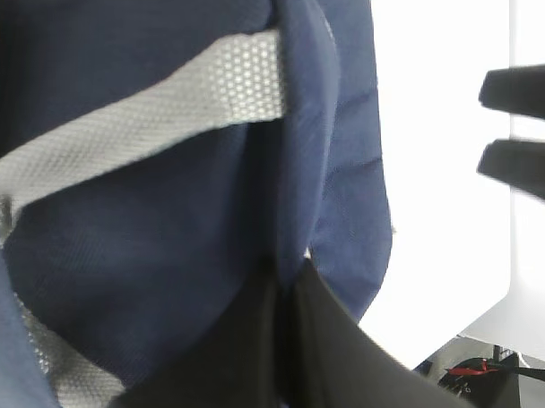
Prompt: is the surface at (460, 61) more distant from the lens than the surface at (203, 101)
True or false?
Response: true

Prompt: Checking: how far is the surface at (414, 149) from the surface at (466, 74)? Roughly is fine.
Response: ~0.17 m

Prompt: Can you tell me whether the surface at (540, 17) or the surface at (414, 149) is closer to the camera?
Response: the surface at (414, 149)

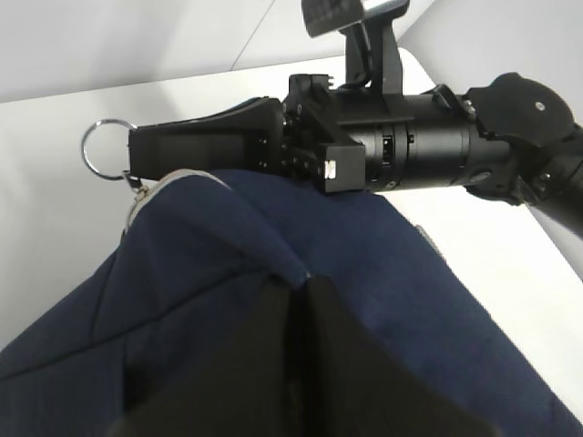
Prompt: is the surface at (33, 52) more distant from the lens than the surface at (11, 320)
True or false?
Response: true

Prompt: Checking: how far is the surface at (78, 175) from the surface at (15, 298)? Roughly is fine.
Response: ~0.10 m

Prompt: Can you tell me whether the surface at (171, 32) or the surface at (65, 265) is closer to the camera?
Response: the surface at (65, 265)

